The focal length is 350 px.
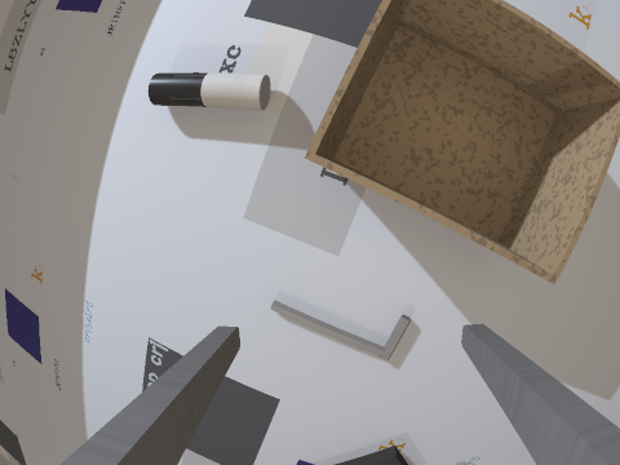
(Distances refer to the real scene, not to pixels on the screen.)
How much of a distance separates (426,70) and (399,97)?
20 millimetres

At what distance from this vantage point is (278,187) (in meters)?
0.180

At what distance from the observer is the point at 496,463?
19.1 cm

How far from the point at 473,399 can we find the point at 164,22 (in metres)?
0.299

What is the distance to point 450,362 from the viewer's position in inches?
7.19

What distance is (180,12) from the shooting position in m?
0.171

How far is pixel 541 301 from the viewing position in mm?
167

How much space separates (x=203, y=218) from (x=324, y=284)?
0.076 m

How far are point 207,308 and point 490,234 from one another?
0.164 meters

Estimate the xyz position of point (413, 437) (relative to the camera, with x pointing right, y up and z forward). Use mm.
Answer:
(66, -135, 196)

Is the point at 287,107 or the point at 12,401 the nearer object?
the point at 287,107

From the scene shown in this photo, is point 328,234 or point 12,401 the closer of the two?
point 328,234

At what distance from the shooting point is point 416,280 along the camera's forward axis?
0.582ft

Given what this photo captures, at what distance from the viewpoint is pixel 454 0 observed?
0.343ft

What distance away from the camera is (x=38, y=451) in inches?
11.45

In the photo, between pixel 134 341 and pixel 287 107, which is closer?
pixel 287 107

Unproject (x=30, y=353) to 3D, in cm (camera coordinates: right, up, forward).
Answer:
(-26.9, -11.3, 24.7)
